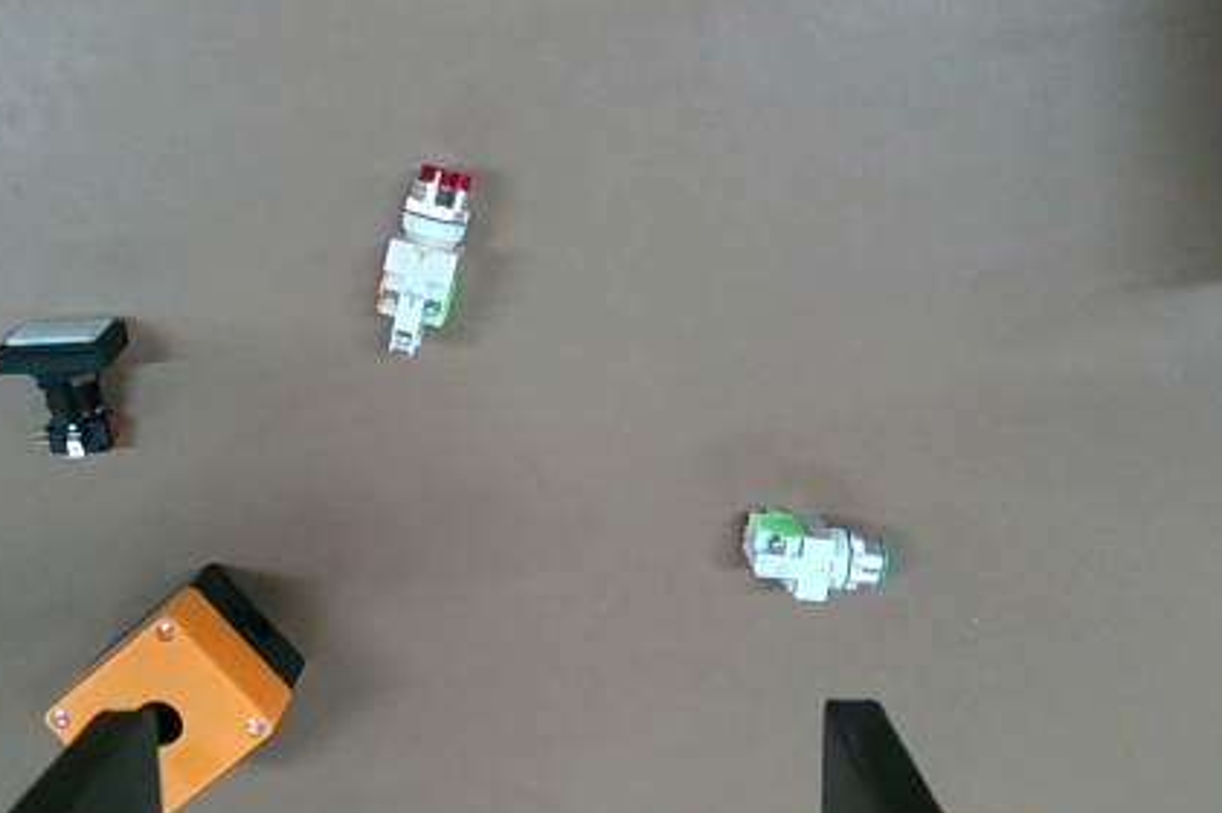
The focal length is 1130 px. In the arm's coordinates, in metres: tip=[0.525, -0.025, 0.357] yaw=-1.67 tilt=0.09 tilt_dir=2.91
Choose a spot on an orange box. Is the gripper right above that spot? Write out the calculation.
Orange box: at (178, 689)
Spot straight below the gripper: (556, 303)
Error right in the image ≈ -0.165 m
Error up in the image ≈ -0.156 m
Image right, in the arm's axes = (cos(yaw), sin(yaw)) = (cos(-1.67), sin(-1.67)) = (-0.099, -0.995)
Image up, in the arm's axes = (-sin(yaw), cos(yaw)) = (0.995, -0.099)
Move = error right · image right + error up · image up = -0.165 · (-0.099, -0.995) + (-0.156) · (0.995, -0.099) = (-0.139, 0.180) m
Goal = tip + move = (0.525, -0.025) + (-0.139, 0.180) = (0.386, 0.155) m
Length of the move = √((-0.139)² + 0.180²) = 0.227 m
Lined up (within 0.02 m)? 0.227 ≥ 0.02, so no
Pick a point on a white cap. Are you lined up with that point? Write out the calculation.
White cap: at (62, 376)
Spot straight below the gripper: (556, 303)
Error right in the image ≈ -0.220 m
Error up in the image ≈ -0.024 m
Image right, in the arm's axes = (cos(yaw), sin(yaw)) = (cos(-1.67), sin(-1.67)) = (-0.099, -0.995)
Image up, in the arm's axes = (-sin(yaw), cos(yaw)) = (0.995, -0.099)
Move = error right · image right + error up · image up = -0.220 · (-0.099, -0.995) + (-0.024) · (0.995, -0.099) = (-0.002, 0.221) m
Goal = tip + move = (0.525, -0.025) + (-0.002, 0.221) = (0.523, 0.196) m
Length of the move = √((-0.002)² + 0.221²) = 0.221 m
Lined up (within 0.02 m)? 0.221 ≥ 0.02, so no
